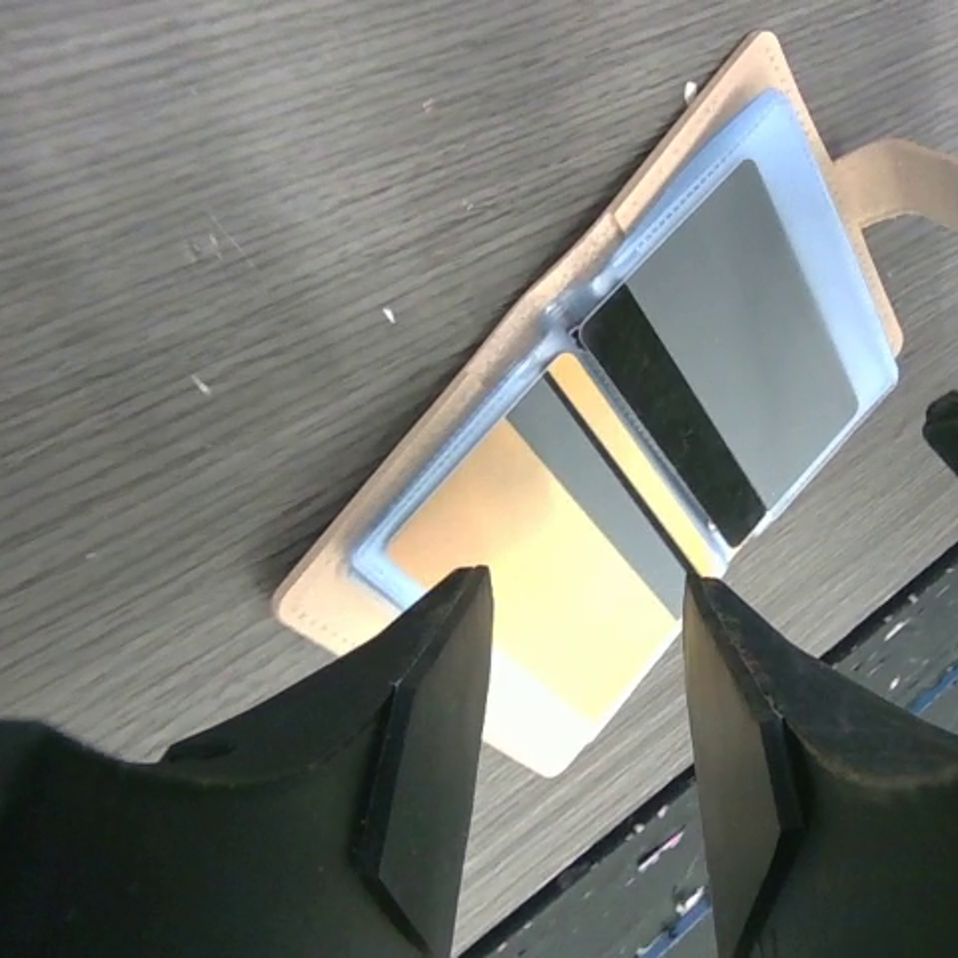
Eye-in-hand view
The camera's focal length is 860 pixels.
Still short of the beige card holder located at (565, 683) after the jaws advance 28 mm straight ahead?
no

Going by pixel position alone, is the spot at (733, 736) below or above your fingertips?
below

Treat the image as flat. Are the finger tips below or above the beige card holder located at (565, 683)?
above

